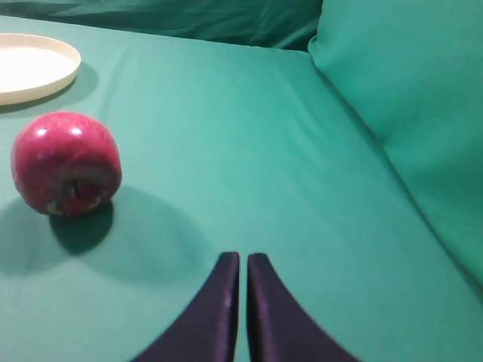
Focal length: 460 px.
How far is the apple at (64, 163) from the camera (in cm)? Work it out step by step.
Real span ≈ 6.1 cm
Opposite edges: (55, 113), (75, 215)
Span in pixels = sqrt((75 - 55)^2 + (215 - 113)^2) = 104 px
Depth = focal length * real span / span in pixels = 460 * 6.1 / 104 = 27.0 cm
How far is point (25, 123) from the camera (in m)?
0.372
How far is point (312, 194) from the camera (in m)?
0.375
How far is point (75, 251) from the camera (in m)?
0.276
